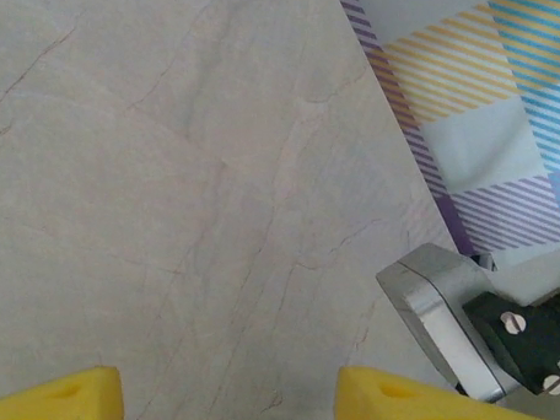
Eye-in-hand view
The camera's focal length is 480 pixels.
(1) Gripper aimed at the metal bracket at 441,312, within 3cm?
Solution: No
